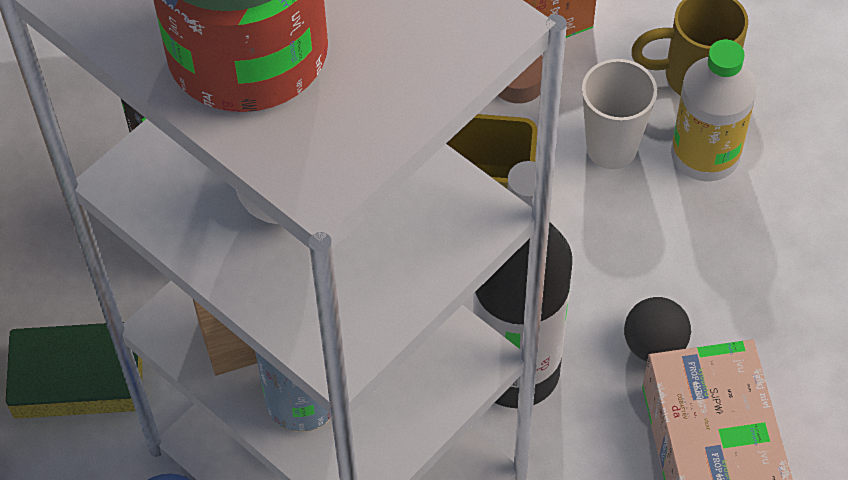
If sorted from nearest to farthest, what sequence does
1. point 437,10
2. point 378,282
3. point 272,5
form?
point 272,5
point 437,10
point 378,282

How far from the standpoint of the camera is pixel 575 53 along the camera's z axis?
5.749 feet

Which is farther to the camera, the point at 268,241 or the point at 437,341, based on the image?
the point at 437,341

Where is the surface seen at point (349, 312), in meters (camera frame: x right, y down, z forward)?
(-0.046, 0.045, 1.140)

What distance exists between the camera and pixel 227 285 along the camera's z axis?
1.151 metres

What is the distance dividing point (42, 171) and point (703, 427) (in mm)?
648

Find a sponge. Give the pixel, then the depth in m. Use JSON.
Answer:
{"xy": [65, 372], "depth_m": 1.550}

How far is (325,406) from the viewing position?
1.121 meters

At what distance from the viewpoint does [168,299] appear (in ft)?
4.507

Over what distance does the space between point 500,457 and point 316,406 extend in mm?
281

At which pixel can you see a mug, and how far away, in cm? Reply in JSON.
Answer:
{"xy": [696, 27], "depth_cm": 172.7}

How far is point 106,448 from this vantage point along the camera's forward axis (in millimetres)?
1548

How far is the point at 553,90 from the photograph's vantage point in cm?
104.9

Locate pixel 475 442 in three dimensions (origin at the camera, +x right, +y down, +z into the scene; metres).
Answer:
(0.043, 0.168, 1.528)

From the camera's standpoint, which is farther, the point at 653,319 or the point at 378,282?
the point at 653,319

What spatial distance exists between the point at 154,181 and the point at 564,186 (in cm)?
57.1

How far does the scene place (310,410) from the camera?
1.286 metres

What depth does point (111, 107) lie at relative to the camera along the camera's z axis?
172.7 cm

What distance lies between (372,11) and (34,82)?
0.711 ft
